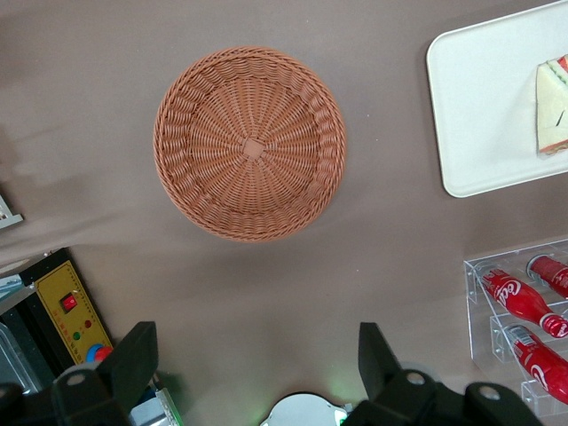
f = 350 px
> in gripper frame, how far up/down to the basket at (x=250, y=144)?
Up by 4.1 in.
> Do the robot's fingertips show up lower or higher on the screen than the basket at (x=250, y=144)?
Lower.
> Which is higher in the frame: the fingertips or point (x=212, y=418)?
The fingertips.
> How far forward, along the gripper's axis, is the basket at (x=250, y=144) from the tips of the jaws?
16.4 in.
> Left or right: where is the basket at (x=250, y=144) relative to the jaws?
Left.
